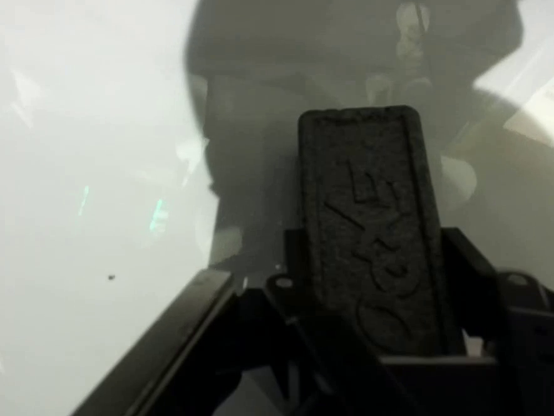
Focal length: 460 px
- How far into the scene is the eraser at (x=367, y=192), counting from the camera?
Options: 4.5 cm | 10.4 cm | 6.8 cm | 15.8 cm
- 15.8 cm
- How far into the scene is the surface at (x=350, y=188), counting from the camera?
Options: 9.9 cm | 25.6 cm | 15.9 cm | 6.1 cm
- 15.9 cm
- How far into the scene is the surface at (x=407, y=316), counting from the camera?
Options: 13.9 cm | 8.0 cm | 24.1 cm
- 13.9 cm
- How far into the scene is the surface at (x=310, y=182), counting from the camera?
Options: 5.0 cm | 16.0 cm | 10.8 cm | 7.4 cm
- 16.0 cm
